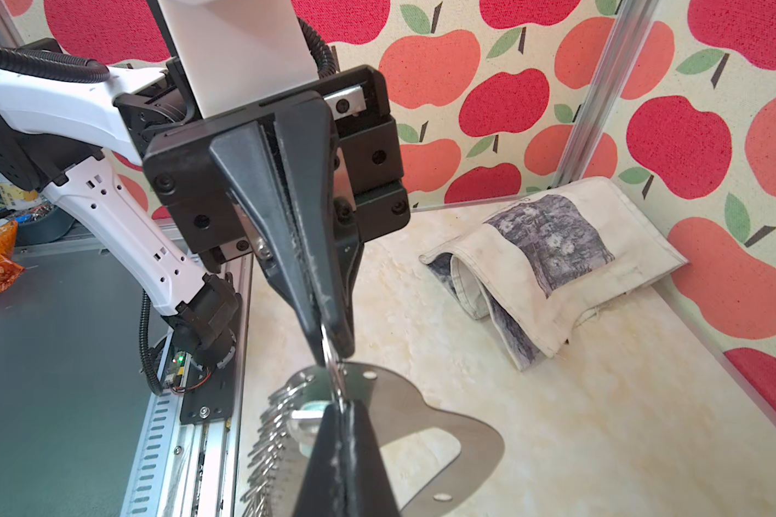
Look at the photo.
[request] Measure longest side of the cloth at column 569, row 248. Roughly is fine.
[reply] About 347 mm.
[request] Give me the range from the camera to the cloth at column 569, row 248. Roughly is fine.
[reply] About 615 mm.
